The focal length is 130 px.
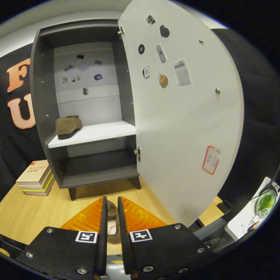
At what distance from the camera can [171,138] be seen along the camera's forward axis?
272 millimetres

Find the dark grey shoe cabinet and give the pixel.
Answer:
(40, 97)

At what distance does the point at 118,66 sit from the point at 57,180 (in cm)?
67.2

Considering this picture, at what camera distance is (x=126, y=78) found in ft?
1.655

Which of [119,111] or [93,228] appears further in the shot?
[119,111]

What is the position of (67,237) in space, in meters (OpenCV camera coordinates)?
(-0.043, 0.076, 0.050)

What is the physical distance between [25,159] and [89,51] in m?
0.948

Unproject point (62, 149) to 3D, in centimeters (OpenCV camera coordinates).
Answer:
(-36.1, 5.0, 52.1)

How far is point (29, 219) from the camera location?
26.4cm

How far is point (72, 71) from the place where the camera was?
0.514 meters

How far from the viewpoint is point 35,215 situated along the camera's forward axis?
295mm

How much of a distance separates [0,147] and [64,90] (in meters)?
0.739

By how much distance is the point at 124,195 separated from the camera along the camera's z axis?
1.643 ft

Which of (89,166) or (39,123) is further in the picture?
(89,166)

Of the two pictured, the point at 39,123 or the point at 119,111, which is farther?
the point at 119,111

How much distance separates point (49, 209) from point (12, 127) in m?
0.699

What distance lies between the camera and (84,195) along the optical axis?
46.9cm

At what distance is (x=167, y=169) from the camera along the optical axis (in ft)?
1.006
